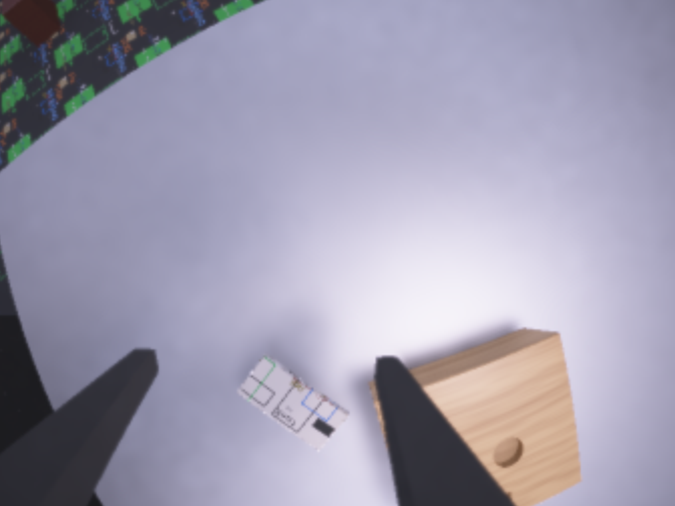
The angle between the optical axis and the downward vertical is 7°.
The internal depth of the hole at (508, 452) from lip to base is 0.6 cm.
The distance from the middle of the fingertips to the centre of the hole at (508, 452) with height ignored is 10.9 cm.
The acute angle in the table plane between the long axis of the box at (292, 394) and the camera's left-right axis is 35°.
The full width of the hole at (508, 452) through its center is 1.5 cm.
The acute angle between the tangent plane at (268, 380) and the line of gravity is 90°.
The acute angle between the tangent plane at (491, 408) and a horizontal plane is 0°.
